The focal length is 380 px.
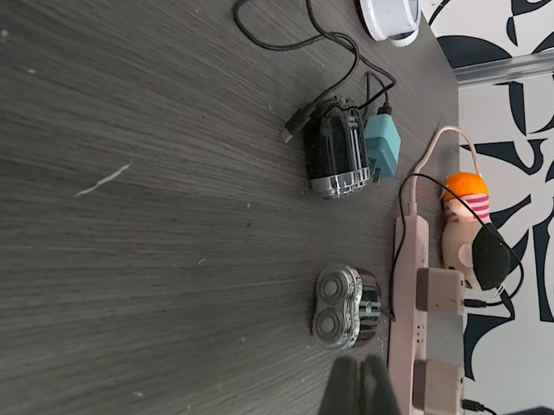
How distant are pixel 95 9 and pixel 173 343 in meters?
0.141

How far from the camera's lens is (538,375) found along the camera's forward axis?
25.20 inches

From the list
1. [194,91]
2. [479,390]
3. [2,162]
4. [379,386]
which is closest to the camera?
[379,386]

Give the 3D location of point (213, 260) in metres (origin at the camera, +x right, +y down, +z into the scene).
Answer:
(-0.031, 0.025, 0.218)

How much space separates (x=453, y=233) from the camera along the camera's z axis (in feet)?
1.808

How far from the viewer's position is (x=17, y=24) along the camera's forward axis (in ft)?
0.484

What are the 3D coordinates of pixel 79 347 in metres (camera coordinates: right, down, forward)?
(-0.071, 0.048, 0.167)

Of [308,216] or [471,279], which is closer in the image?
[308,216]

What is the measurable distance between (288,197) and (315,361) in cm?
11.7

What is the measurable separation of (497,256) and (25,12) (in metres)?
0.556

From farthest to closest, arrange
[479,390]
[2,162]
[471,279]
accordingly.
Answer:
[479,390], [471,279], [2,162]

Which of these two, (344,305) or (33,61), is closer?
(33,61)

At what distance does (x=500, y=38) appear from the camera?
25.26 inches

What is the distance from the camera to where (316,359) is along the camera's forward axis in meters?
0.296

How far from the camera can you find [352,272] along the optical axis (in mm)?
284

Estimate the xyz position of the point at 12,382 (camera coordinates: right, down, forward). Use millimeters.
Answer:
(-83, 52, 151)

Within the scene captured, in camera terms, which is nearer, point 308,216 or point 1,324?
point 1,324

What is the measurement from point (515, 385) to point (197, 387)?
2.278 ft

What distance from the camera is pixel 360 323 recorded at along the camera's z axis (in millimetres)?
283

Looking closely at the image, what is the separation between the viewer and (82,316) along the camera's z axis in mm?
167

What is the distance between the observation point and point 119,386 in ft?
0.588

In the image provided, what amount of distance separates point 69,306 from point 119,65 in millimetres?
93

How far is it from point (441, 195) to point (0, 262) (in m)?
0.570
